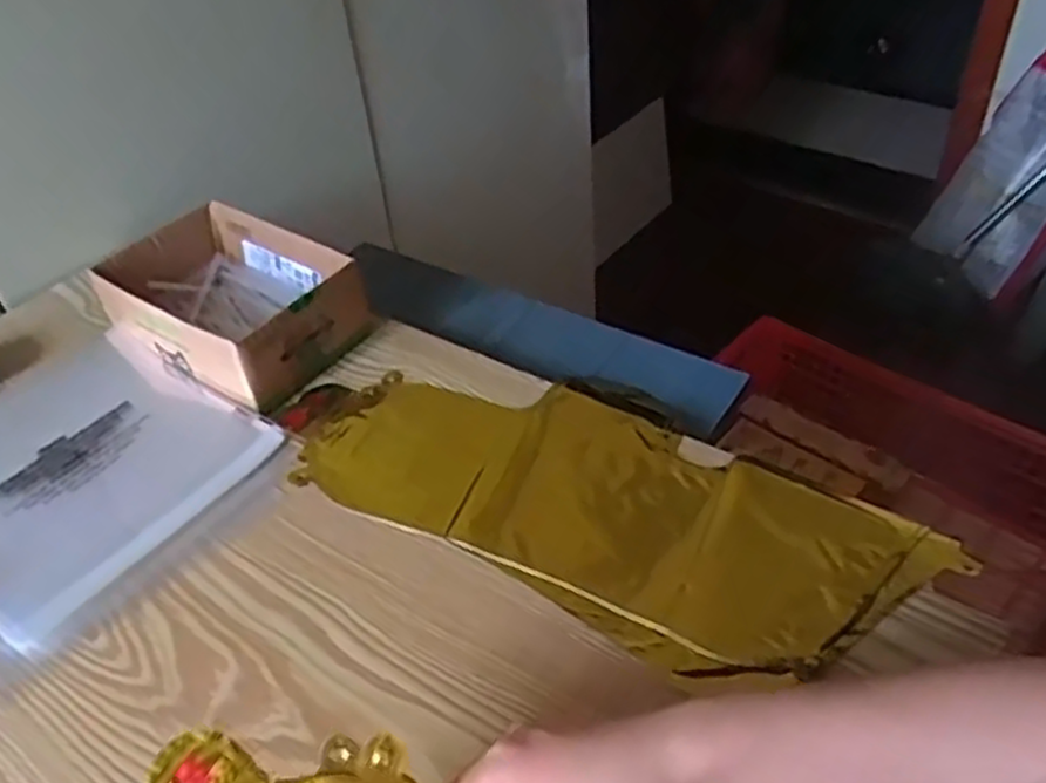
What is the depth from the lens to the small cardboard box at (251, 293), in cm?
67.9
